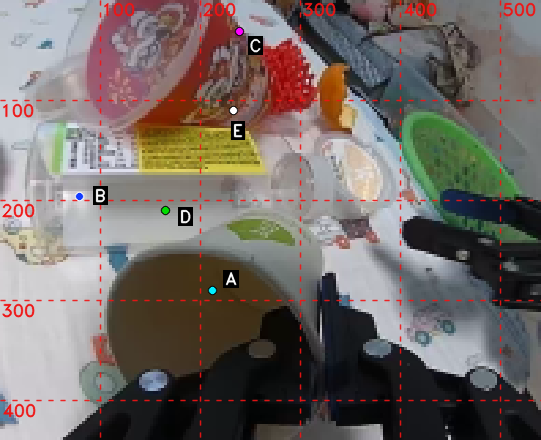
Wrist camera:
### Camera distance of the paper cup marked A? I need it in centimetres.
14.7

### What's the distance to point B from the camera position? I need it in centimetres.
17.2

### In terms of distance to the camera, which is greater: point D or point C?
point D

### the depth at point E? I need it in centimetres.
17.5

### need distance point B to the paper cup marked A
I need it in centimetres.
9.6

